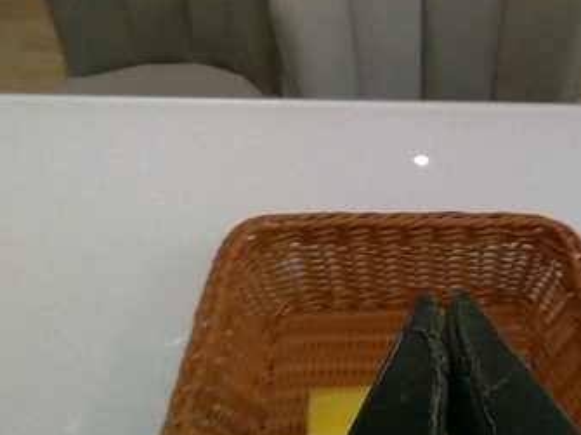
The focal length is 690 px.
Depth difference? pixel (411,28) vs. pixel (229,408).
Approximately 57.7 centimetres
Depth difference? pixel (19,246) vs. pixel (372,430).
Approximately 53.1 centimetres
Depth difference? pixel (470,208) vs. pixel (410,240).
Approximately 11.5 centimetres
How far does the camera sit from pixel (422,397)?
Approximately 7.6 centimetres
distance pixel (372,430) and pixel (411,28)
Approximately 98.1 centimetres
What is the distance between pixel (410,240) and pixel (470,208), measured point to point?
Approximately 13.8 centimetres
